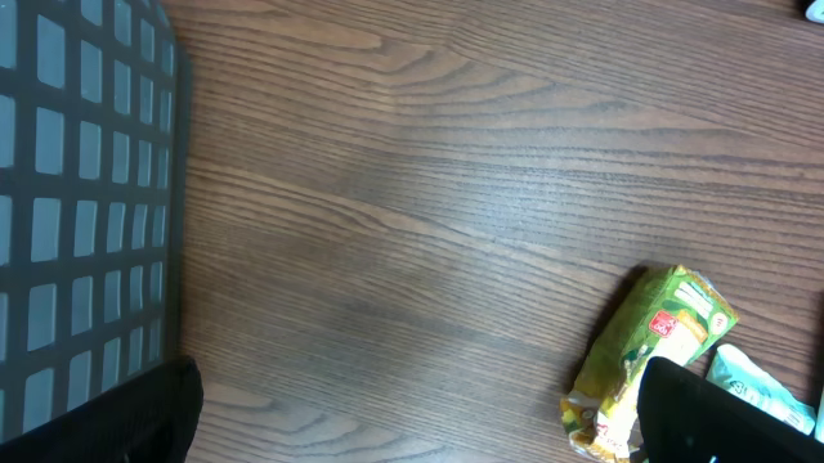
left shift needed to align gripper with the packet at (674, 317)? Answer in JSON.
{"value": false}
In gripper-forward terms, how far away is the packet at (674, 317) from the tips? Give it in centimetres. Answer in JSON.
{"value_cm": 14.3}
